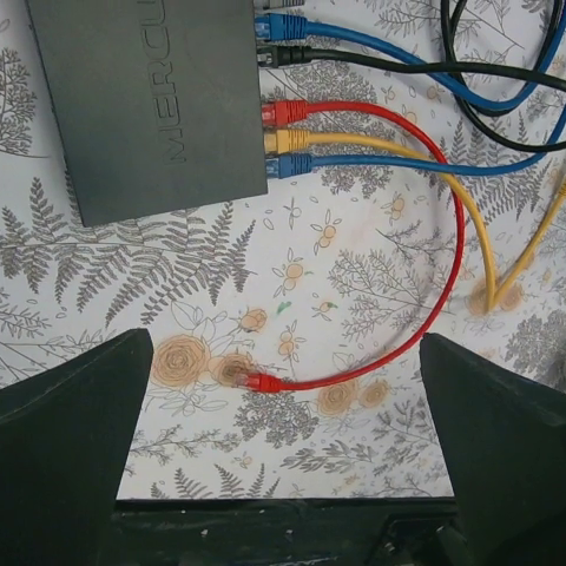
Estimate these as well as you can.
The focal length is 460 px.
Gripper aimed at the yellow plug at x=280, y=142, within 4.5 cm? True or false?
true
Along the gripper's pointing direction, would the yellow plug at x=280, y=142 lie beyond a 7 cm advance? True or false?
true
